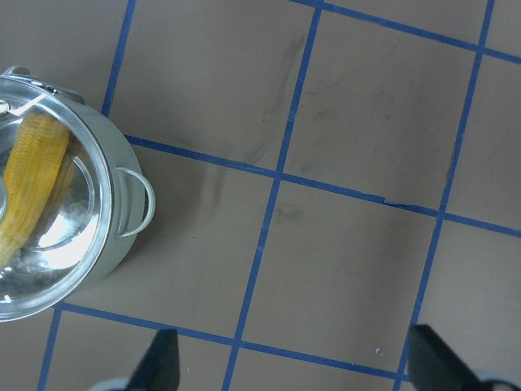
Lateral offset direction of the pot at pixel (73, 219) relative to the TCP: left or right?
Left
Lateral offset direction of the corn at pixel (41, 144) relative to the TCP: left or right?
Left
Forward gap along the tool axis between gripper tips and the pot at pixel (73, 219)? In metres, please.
About 0.267 m
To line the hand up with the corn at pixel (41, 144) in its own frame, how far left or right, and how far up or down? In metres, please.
Left 0.251 m, up 0.090 m
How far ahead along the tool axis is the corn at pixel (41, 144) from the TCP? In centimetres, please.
About 25.4 cm
